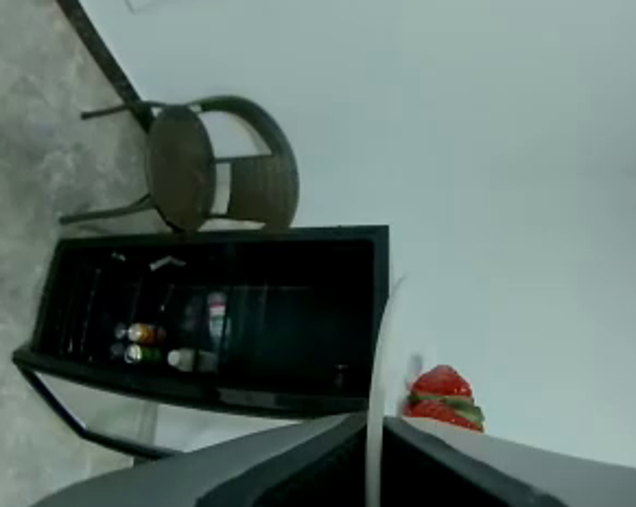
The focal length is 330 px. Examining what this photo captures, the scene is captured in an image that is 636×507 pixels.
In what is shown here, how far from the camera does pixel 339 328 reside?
0.916 metres

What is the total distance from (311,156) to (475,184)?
2.353 feet

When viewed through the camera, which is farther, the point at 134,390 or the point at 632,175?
the point at 632,175

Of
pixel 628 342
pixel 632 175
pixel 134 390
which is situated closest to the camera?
pixel 134 390

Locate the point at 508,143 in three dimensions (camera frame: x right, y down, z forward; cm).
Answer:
(74.2, -44.7, 113.7)

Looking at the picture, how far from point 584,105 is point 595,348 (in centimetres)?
90.5

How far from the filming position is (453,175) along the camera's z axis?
1344mm

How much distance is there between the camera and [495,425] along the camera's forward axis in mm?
915

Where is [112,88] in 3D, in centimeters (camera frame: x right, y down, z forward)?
(-83.1, -64.7, 116.3)

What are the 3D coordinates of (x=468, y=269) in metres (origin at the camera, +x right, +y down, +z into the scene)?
(0.574, 0.063, 1.174)

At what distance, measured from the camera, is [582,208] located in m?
1.131

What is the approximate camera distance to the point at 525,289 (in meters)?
1.076

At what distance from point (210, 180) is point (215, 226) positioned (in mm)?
178

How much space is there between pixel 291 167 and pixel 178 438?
1.147 metres

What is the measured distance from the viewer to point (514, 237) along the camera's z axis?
1.170 m

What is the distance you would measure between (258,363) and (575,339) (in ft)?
3.577

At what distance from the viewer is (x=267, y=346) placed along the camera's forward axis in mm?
950

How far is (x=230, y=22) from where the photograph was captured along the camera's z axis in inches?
35.68

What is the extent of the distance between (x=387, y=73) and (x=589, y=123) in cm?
81.2

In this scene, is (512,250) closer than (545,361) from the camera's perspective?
No

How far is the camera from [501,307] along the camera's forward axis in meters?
1.080

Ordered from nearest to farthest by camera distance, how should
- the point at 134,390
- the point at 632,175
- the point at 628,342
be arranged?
the point at 134,390 → the point at 628,342 → the point at 632,175
